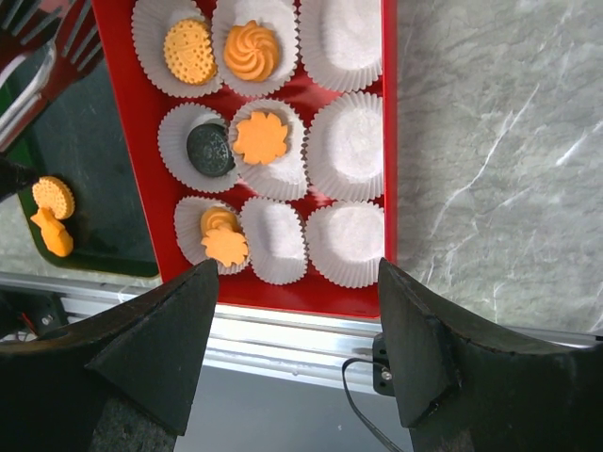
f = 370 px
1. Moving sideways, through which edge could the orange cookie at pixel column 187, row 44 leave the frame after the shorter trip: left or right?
left
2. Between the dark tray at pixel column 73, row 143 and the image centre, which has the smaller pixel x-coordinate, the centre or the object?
the object
